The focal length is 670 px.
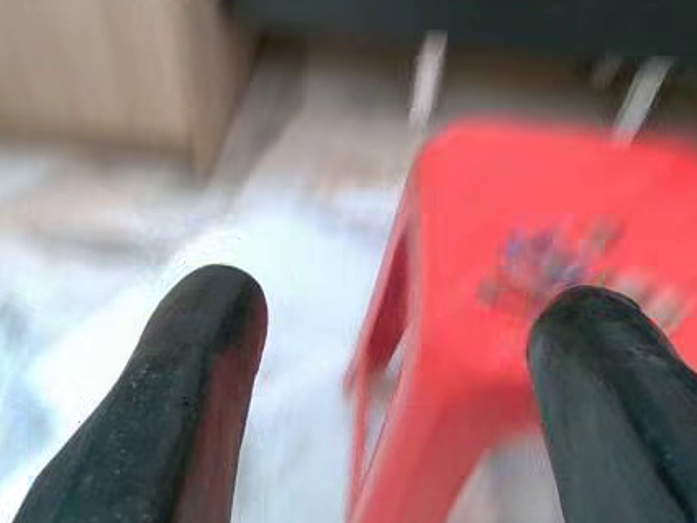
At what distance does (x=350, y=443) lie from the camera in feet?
2.82

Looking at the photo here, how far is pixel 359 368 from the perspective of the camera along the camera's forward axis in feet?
2.75

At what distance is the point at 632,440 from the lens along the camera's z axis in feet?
0.23

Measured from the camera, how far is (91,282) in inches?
39.74

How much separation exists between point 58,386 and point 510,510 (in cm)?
61.8

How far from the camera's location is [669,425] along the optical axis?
0.07 m

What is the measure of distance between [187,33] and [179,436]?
3.284 ft

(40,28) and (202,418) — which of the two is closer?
(202,418)

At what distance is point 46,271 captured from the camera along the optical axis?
1.02 m

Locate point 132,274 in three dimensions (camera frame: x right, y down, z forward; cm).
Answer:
(-33.5, 2.1, 102.4)

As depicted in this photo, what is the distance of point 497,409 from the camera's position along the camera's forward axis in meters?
0.42

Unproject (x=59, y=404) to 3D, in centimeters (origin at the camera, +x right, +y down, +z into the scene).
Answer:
(-38.5, 19.1, 87.3)

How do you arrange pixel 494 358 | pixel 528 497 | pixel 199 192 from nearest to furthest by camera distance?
pixel 494 358, pixel 528 497, pixel 199 192

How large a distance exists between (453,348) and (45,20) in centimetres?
86.0

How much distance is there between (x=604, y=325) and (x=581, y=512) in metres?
0.03

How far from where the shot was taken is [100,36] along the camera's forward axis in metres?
0.99

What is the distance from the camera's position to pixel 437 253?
0.48m

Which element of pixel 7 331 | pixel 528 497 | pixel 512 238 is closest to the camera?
pixel 512 238

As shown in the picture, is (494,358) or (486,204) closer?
(494,358)

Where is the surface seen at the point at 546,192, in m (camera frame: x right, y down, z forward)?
(0.157, -0.054, 0.532)

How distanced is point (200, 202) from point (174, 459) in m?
1.12

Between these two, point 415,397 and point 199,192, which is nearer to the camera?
point 415,397
